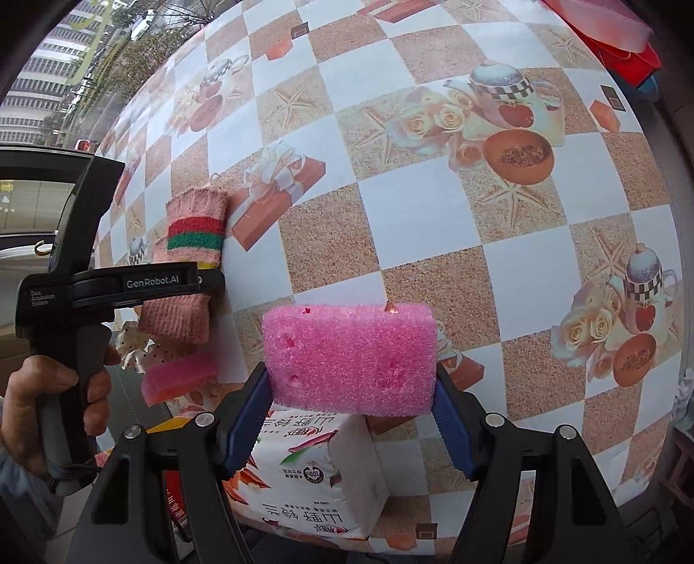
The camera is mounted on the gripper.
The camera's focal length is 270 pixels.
Does the camera see the tissue pack at (303, 473) at a greater distance than the pink sponge at (351, 356)? (Y/N)
Y
Estimate how far from the lens point (351, 259) is. I need it in centimetres. Number only.
17.5
Is it point (254, 198) or point (540, 268) that's farther from the camera?
point (254, 198)
